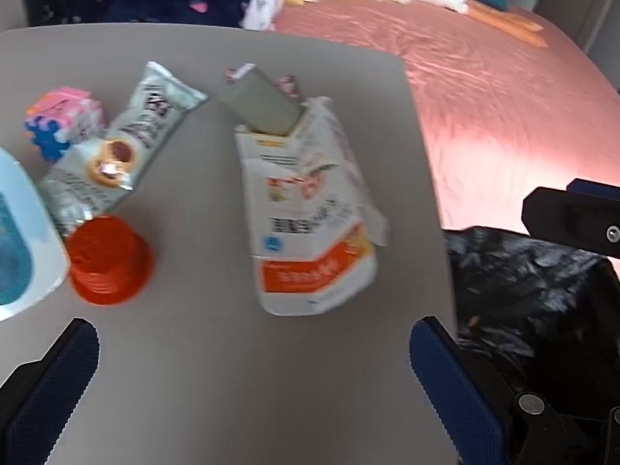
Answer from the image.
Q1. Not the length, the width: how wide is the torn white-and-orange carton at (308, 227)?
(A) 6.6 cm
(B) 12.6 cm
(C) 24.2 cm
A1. (A) 6.6 cm

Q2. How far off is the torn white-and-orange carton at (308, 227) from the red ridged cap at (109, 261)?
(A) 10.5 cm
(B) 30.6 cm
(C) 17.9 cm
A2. (A) 10.5 cm

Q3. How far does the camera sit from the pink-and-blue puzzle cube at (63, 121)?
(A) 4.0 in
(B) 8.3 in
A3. (B) 8.3 in

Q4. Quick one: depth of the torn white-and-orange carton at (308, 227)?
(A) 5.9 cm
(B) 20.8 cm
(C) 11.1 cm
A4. (B) 20.8 cm

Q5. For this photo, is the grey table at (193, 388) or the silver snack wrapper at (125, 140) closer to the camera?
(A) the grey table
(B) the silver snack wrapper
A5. (A) the grey table

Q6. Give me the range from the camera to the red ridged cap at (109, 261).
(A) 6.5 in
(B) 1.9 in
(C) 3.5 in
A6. (A) 6.5 in

